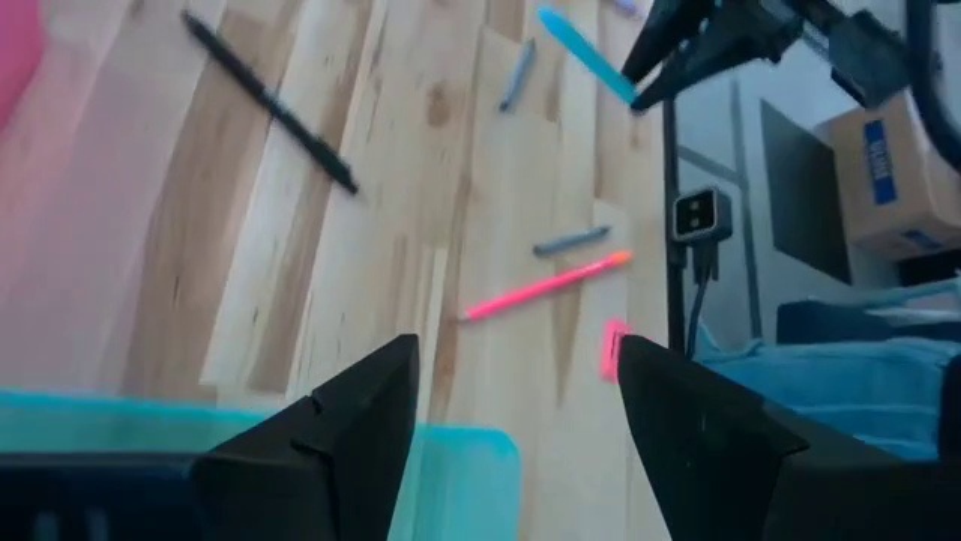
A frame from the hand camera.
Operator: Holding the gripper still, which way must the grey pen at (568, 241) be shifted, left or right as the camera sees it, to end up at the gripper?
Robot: Left.
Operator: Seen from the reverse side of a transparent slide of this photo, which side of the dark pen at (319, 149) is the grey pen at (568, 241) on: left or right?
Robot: Left.
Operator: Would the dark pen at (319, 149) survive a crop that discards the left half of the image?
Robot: No.
